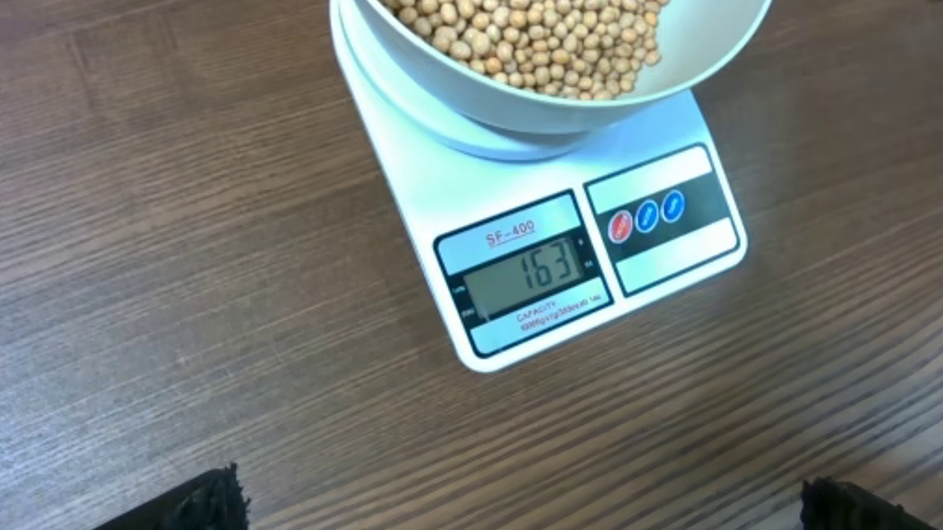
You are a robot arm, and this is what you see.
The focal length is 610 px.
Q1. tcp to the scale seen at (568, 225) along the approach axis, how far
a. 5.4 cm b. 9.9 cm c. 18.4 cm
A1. c

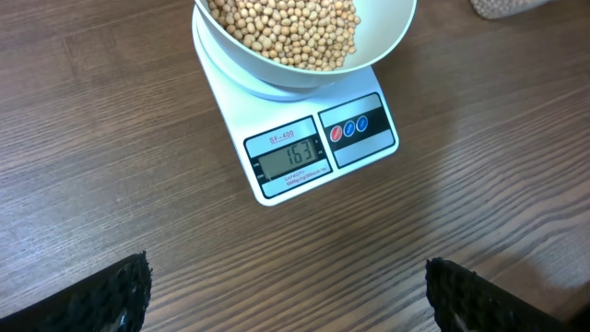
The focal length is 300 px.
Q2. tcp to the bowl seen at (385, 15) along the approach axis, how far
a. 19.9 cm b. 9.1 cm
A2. a

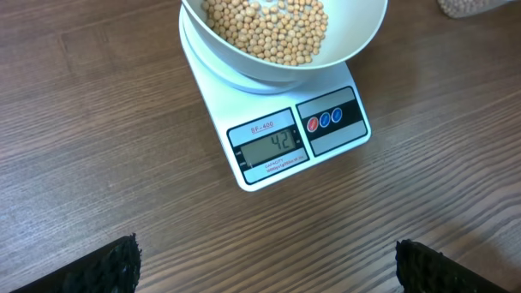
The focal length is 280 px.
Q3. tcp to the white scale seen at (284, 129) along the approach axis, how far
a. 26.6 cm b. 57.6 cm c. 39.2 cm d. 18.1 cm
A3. d

